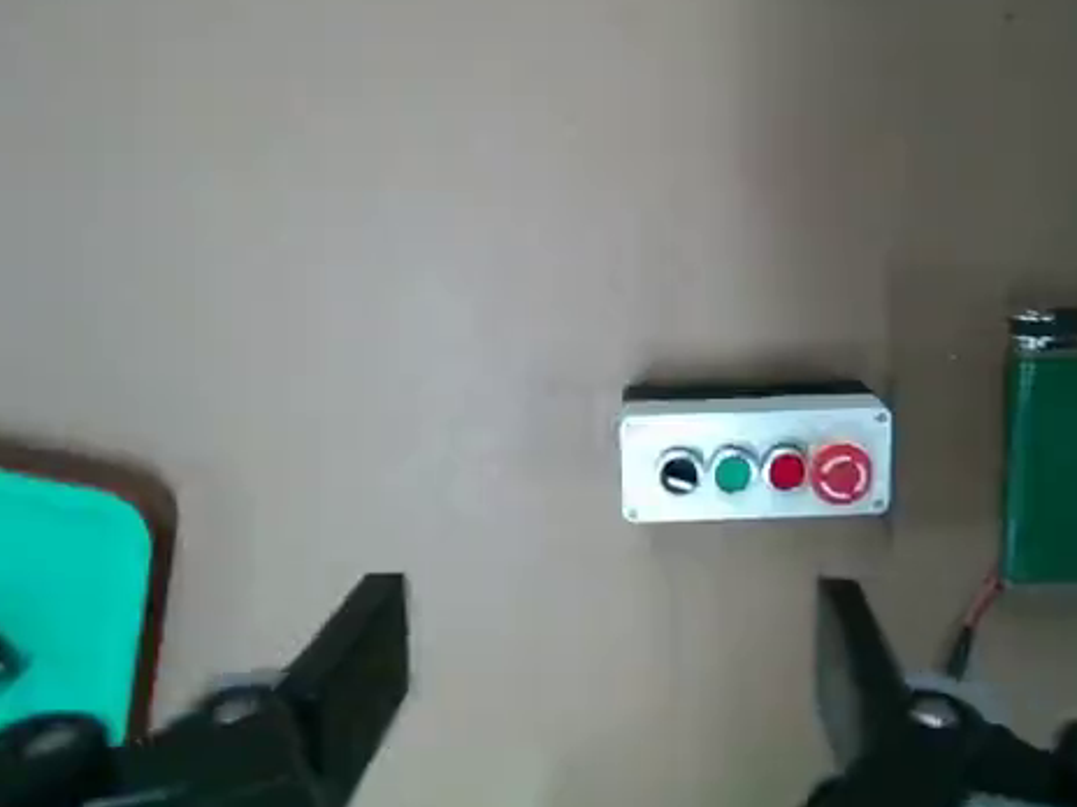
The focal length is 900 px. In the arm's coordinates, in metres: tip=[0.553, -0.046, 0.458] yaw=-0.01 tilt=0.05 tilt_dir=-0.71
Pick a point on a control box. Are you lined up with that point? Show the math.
Control box: at (753, 453)
Where the gripper would land: (633, 279)
Gap right in the image ≈ 0.073 m
Gap up in the image ≈ -0.101 m
Image right, in the arm's axes = (cos(yaw), sin(yaw)) = (cos(-0.01), sin(-0.01)) = (1.000, -0.010)
Image up, in the arm's axes = (-sin(yaw), cos(yaw)) = (0.010, 1.000)
Move = gap right × image right + gap up × image up = 0.073 × (1.000, -0.010) + (-0.101) × (0.010, 1.000) = (0.072, -0.102) m
Target = tip + move = (0.553, -0.046) + (0.072, -0.102) = (0.625, -0.148) m
Distance to move = √(0.072² + (-0.102)²) = 0.125 m
Lined up (within 0.02 m)? 0.125 ≥ 0.02, so no
